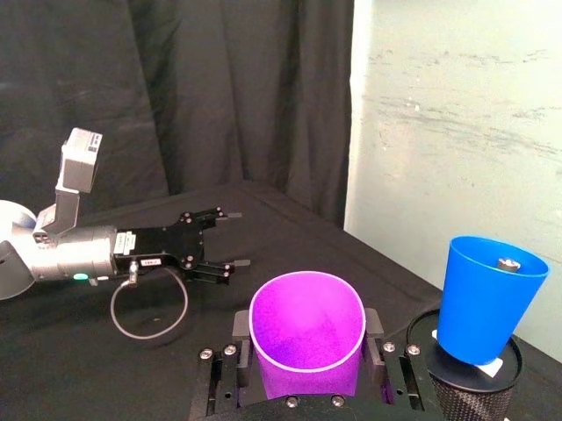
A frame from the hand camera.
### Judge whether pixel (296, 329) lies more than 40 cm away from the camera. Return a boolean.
False

